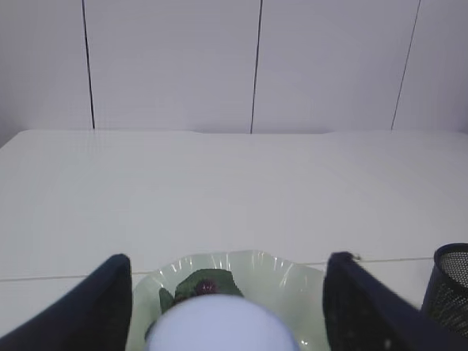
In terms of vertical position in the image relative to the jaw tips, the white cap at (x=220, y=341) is further down.
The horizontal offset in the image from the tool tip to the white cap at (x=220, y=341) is 0.2 cm to the left.
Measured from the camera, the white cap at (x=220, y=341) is 8.9 cm away.
